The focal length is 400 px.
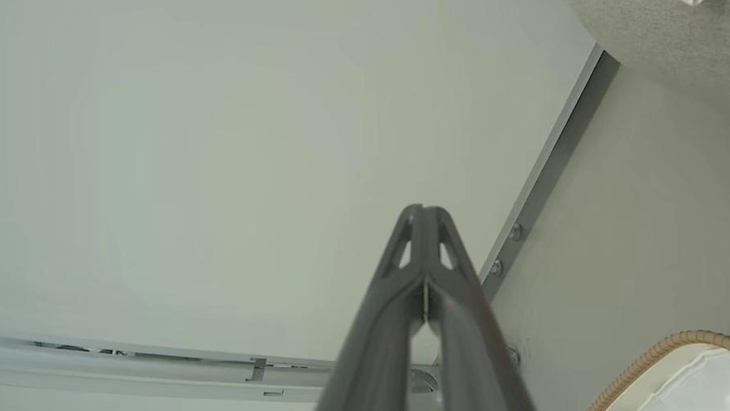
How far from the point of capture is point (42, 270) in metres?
0.74

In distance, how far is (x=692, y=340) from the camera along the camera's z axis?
307 mm

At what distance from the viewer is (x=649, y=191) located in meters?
0.53

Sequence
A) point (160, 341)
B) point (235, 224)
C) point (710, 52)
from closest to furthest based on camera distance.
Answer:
point (710, 52) < point (235, 224) < point (160, 341)

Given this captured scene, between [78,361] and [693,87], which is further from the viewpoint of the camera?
[78,361]

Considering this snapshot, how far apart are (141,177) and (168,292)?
0.24m

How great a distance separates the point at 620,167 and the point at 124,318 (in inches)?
36.58

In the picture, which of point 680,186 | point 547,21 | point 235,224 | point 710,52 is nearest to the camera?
point 710,52

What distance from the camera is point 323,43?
57.2 centimetres

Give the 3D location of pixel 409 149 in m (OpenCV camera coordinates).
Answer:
(0.076, -0.094, 0.666)

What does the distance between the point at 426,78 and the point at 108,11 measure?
43.8 cm

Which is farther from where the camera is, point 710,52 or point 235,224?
point 235,224

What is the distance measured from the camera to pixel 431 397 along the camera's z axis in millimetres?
836

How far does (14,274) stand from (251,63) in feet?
1.86

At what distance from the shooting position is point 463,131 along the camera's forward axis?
2.146 feet

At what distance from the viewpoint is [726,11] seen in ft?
0.54

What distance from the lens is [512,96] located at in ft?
2.05

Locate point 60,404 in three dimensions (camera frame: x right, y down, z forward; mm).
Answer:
(-506, 331, 715)

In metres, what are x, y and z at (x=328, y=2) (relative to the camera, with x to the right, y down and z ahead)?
(-0.050, -0.280, 0.544)

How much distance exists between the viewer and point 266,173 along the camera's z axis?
67.4cm

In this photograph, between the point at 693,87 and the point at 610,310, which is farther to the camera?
the point at 610,310

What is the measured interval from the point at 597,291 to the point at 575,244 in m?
0.09

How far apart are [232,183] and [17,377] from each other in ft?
1.66
